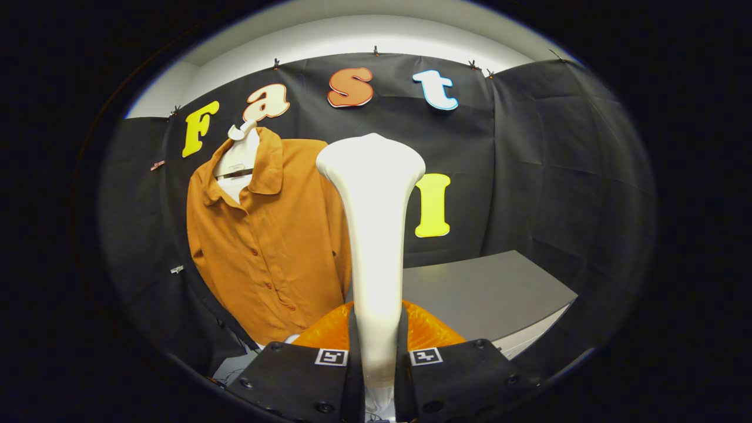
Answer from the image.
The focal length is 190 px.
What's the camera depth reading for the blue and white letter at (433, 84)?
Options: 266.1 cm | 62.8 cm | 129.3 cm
62.8 cm
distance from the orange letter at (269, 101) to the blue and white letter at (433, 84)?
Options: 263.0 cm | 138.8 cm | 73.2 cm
73.2 cm
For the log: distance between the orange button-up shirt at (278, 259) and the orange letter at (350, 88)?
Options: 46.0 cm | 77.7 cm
77.7 cm
